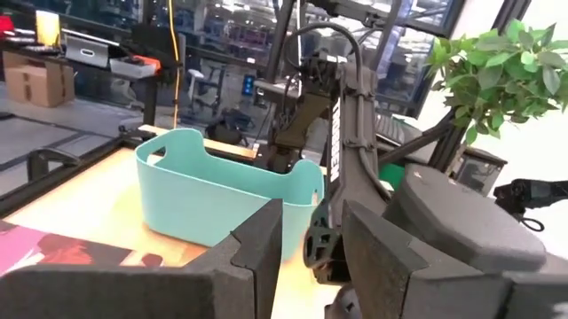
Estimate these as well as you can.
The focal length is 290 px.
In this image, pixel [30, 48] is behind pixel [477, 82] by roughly 1172 mm.
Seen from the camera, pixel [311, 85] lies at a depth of 428 mm.
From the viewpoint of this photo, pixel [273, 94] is 1051 mm away.
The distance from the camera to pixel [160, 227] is 415 mm.
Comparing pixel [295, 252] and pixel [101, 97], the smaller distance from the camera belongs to pixel [295, 252].
